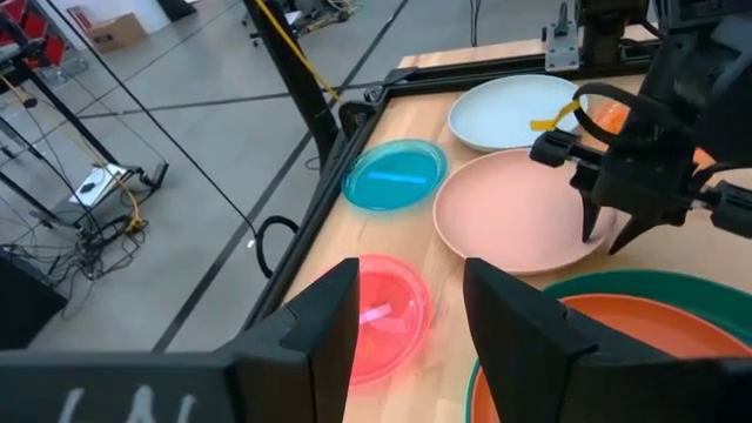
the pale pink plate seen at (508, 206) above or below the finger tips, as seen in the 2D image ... above
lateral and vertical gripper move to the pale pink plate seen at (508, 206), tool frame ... right: 150 mm, then down: 97 mm
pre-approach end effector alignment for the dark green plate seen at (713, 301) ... right: 252 mm, then down: 109 mm
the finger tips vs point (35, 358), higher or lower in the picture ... higher
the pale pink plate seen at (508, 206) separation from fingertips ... 398 mm
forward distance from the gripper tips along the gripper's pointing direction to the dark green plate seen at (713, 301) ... 160 mm
